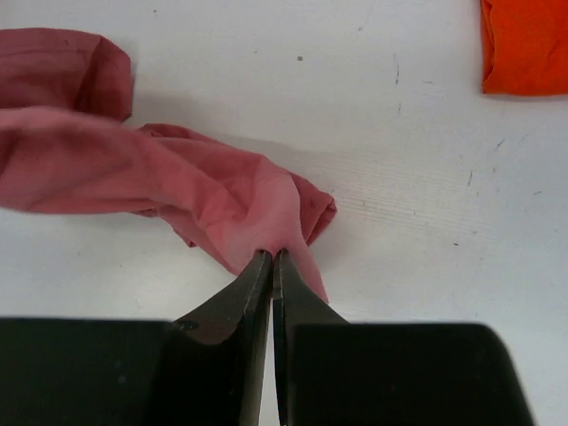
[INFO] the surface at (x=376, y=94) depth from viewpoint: 40.5 cm
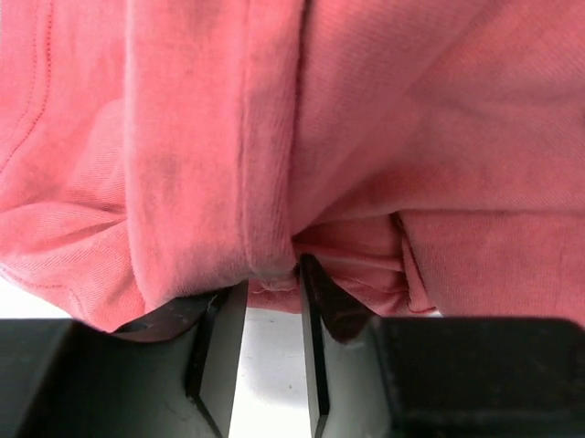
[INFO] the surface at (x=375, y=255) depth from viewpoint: 13.9 cm
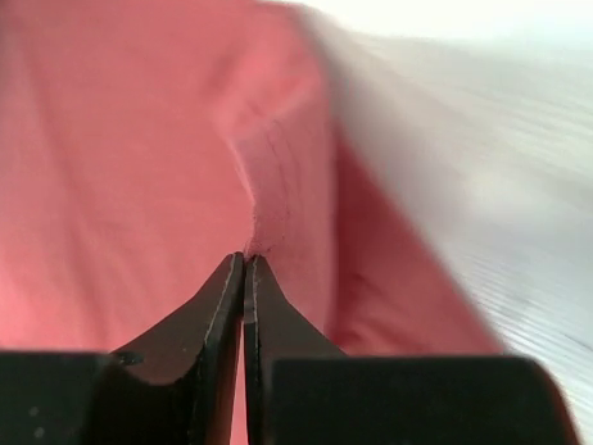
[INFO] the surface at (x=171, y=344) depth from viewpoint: 8.1 cm
